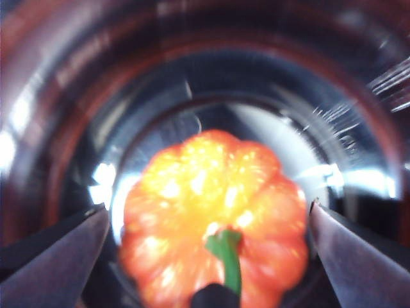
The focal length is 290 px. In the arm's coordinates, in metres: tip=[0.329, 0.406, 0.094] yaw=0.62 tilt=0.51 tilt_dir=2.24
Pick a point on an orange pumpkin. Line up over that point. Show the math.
Orange pumpkin: at (191, 191)
Spot straight below the gripper: (209, 209)
Gap right in the picture ≈ -0.006 m
Gap up in the picture ≈ 0.008 m
Picture right, in the arm's axes = (cos(yaw), sin(yaw)) = (cos(0.62), sin(0.62)) = (0.814, 0.581)
Picture up, in the arm's axes = (-sin(yaw), cos(yaw)) = (-0.581, 0.814)
Move = gap right · picture right + gap up · picture up = -0.006 · (0.814, 0.581) + 0.008 · (-0.581, 0.814) = (-0.010, 0.003) m
Goal = tip + move = (0.329, 0.406) + (-0.010, 0.003) = (0.319, 0.409) m
Length of the move = √((-0.010)² + 0.003²) = 0.010 m
Lined up before the move (within 0.02 m)? 0.010 < 0.02, so yes
